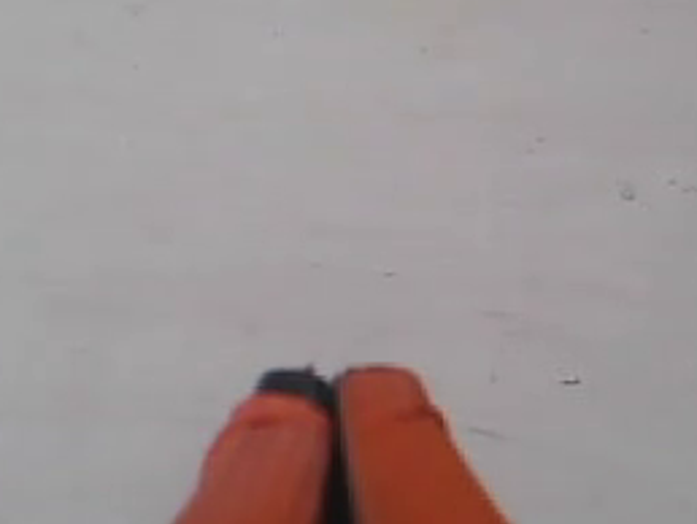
From this vantage point, how far off is the spot at (295, 290)?
A: 38.7 cm
B: 80.2 cm
C: 166.4 cm
D: 18.6 cm
A
Compute the depth of the spot at (687, 309) in camera coordinates.
A: 163.7 cm
B: 78.0 cm
C: 343.5 cm
D: 37.1 cm
D
Which object lies further away from the lens, the spot at (39, 236) or the spot at (171, 422)?
A: the spot at (171, 422)
B: the spot at (39, 236)
B
How long would a straight line from the spot at (39, 236) to the spot at (171, 422) be?
A: 17.3 cm
B: 9.1 cm
C: 4.7 cm
B
What is the distance between the camera and the spot at (601, 160)?
A: 61.9 cm
B: 42.2 cm
B
Could you tell me how far apart the spot at (287, 209) and the spot at (320, 68) really are?
A: 7.7 cm
B: 11.1 cm
A
Along the viewing direction, how far away is the spot at (320, 68)?
A: 100.6 cm
B: 21.9 cm
C: 47.0 cm
D: 215.4 cm
C
